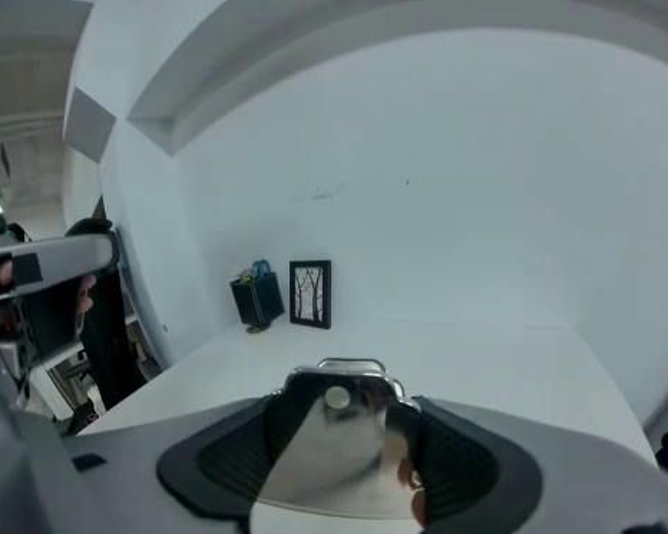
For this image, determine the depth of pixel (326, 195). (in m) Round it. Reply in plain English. The estimated depth of pixel (326, 195) from the camera is 0.45 metres.
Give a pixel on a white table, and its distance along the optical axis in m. (528, 361), 0.26 metres
